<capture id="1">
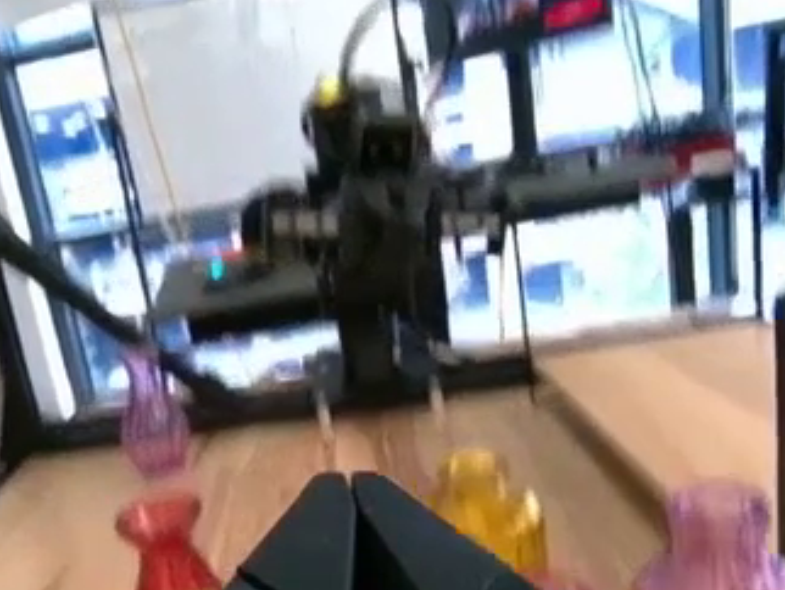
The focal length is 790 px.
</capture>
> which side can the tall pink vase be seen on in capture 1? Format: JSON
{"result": "left"}
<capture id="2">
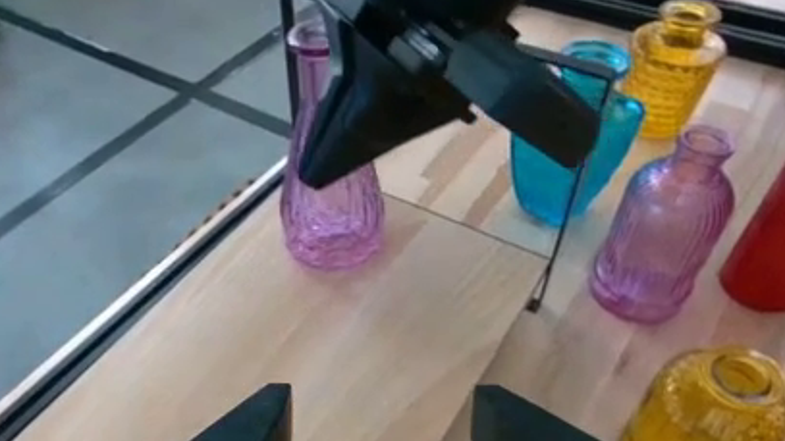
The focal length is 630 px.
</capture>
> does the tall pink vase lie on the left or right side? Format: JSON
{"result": "right"}
